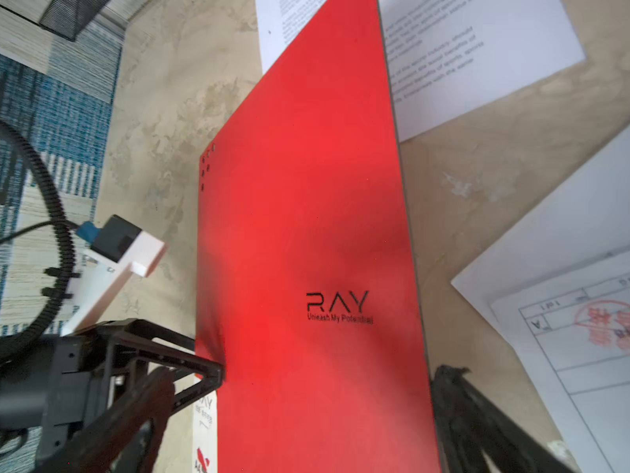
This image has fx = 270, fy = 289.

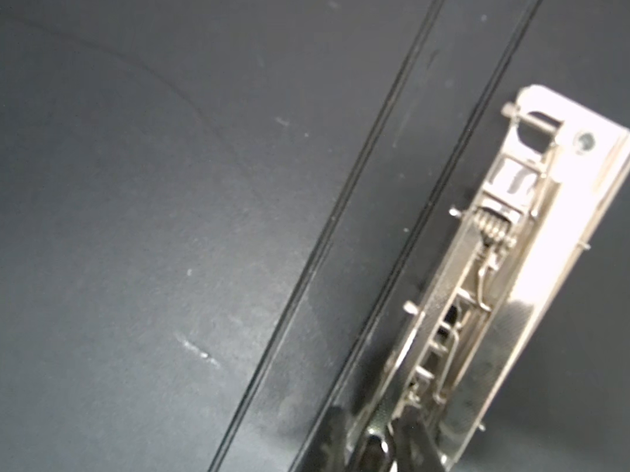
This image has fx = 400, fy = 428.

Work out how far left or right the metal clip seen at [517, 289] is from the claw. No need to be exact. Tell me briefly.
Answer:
About 0.04 m to the right, I think.
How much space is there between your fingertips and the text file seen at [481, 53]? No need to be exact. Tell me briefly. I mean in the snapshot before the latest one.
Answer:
0.20 m from the fingertips.
